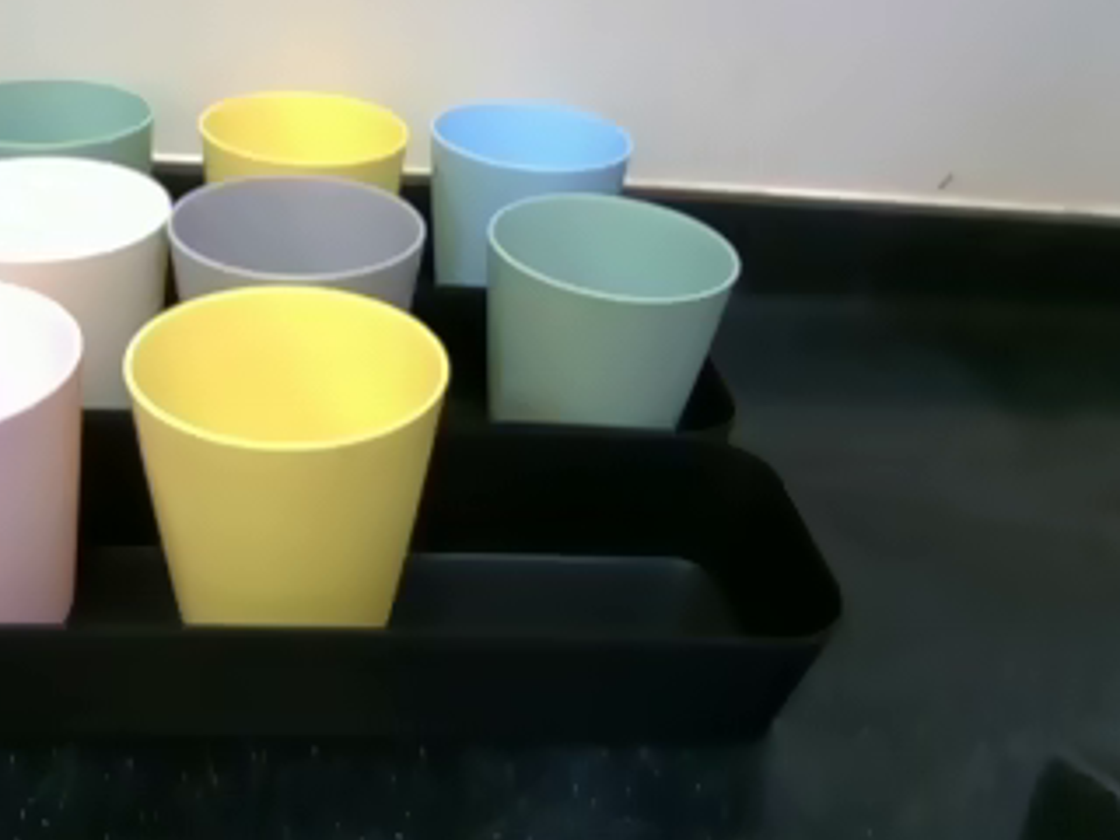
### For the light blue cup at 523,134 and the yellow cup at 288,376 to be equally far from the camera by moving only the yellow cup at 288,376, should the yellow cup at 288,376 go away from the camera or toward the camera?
away from the camera

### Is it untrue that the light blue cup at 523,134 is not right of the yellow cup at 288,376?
yes

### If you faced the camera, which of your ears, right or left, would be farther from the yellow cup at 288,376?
left

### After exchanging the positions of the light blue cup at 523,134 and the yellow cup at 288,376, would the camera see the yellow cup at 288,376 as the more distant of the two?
yes

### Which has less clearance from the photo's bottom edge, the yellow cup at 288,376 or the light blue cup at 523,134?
the yellow cup

